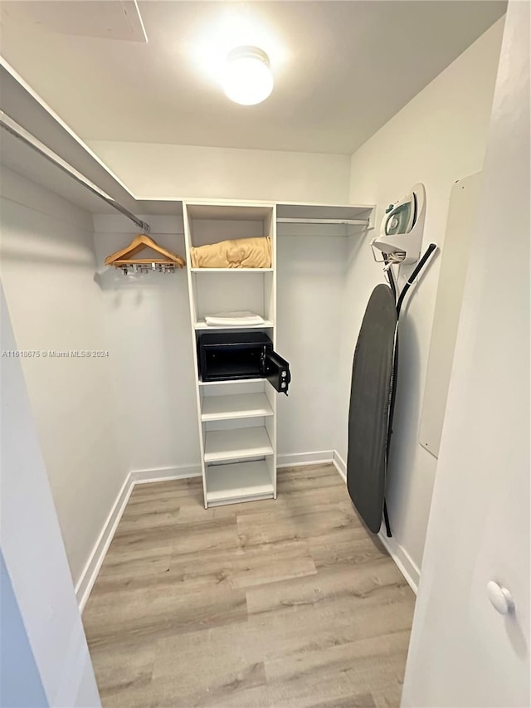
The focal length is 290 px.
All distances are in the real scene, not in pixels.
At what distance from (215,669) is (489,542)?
135 centimetres

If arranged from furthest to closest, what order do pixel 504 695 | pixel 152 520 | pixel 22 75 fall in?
1. pixel 152 520
2. pixel 22 75
3. pixel 504 695

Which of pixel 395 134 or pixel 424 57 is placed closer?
pixel 424 57

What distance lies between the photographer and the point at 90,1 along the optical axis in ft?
2.80

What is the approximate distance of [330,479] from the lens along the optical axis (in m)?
2.44

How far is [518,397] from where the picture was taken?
0.54 m

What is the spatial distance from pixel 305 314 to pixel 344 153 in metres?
1.14

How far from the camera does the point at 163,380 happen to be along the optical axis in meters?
2.29

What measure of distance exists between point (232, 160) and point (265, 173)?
23cm

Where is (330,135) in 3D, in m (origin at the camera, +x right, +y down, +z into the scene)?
(0.40, -1.33, 1.78)

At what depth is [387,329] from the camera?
159 centimetres

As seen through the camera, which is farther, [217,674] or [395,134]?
[395,134]

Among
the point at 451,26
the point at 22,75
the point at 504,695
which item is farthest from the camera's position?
the point at 22,75

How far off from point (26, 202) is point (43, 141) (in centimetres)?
43

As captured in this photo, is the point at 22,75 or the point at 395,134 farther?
the point at 395,134

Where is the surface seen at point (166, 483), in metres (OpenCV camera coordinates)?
(-0.82, 1.07, 2.42)

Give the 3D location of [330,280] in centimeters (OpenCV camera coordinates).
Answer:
(51, -57, 229)

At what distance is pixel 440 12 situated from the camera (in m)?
0.95

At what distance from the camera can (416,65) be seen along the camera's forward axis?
1.20m

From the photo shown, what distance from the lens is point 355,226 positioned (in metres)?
2.10

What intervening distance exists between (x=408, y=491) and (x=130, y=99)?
97.0 inches

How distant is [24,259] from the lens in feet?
4.16

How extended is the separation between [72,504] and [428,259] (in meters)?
2.16
